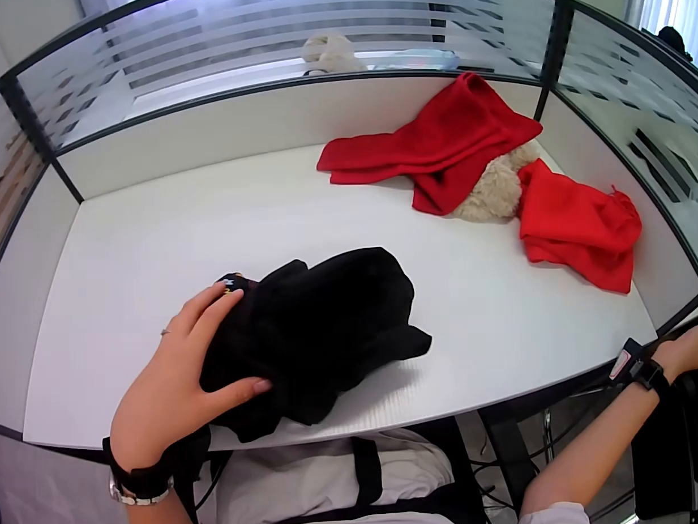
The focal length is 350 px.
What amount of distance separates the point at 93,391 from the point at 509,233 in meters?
0.673

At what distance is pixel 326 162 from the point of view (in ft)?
1.895

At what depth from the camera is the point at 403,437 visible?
429mm

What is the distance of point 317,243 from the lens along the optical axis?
0.499 m

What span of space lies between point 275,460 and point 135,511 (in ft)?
0.645

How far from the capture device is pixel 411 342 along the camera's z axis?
32.7 cm

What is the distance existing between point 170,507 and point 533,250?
0.552 m

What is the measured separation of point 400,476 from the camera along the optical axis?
1.145 ft

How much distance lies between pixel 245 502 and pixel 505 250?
49.9cm

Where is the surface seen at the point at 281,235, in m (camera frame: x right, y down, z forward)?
(-0.099, -0.040, 0.508)

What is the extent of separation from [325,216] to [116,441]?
409 millimetres

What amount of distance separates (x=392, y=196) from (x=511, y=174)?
0.620 ft

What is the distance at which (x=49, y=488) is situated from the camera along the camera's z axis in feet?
2.390

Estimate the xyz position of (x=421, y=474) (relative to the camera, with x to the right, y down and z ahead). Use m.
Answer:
(0.100, 0.262, 0.372)

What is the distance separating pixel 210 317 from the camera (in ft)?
0.927

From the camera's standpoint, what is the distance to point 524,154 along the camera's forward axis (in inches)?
19.44

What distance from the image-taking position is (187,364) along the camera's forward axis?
0.829ft

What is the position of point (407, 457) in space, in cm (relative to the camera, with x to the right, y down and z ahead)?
(8.2, 24.7, 39.4)
